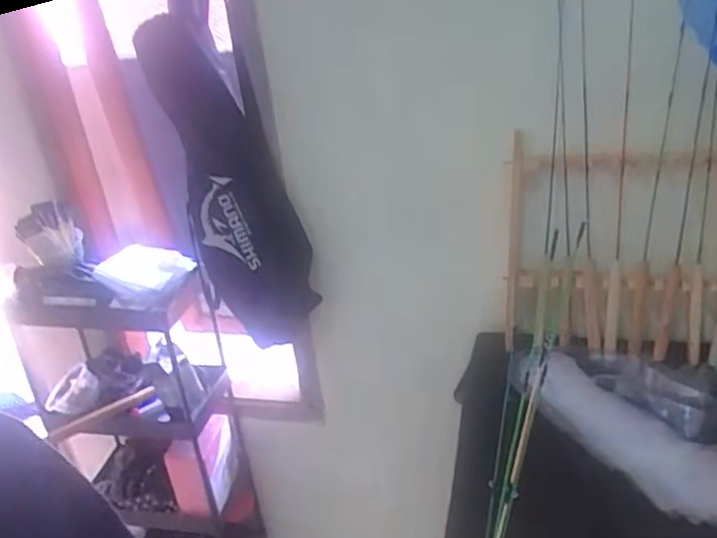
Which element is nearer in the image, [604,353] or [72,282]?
[604,353]

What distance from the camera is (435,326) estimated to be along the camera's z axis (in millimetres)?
1297

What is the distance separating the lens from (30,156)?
124.3cm

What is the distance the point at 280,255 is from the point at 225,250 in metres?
0.092

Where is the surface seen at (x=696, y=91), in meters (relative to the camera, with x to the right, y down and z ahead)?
(0.530, -0.278, 1.056)

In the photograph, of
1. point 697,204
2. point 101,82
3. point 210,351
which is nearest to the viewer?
point 697,204

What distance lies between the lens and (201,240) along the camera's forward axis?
113.7cm

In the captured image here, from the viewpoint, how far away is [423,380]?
4.436ft

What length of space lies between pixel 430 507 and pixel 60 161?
104.0cm

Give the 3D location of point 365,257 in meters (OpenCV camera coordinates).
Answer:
(0.013, -0.022, 1.298)

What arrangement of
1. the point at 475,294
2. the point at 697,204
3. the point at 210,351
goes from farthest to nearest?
the point at 210,351 > the point at 475,294 > the point at 697,204

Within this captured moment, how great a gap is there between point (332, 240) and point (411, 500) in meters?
0.616

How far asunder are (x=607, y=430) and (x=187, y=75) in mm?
839

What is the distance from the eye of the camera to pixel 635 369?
104.7 centimetres

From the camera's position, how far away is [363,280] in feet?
4.339

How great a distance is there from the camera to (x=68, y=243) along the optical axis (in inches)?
51.34

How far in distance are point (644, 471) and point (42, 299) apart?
1041 mm

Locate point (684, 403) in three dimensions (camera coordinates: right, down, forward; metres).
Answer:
(0.469, 0.194, 0.969)

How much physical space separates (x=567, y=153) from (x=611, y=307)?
26.0 centimetres

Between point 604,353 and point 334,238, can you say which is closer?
point 604,353

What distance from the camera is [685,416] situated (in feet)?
3.148

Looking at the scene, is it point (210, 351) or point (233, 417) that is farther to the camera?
point (210, 351)

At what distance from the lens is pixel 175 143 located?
1.152 metres
